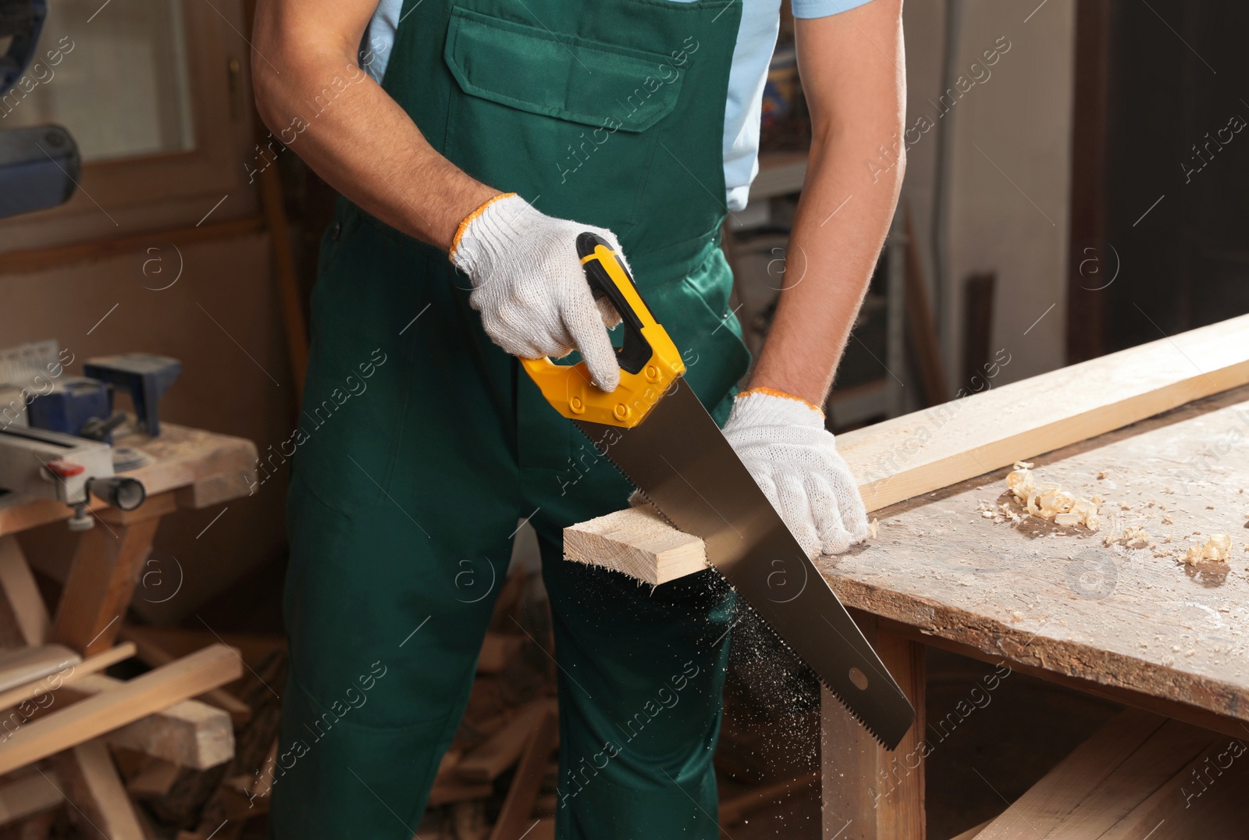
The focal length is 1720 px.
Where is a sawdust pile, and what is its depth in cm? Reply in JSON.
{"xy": [1047, 501], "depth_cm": 146.1}
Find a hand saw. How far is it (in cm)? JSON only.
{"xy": [716, 495], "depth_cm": 139.4}
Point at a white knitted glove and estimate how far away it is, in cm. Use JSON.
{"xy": [536, 285], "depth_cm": 137.1}
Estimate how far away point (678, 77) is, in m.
1.615
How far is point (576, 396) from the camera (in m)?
1.405
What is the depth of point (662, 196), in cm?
164.2
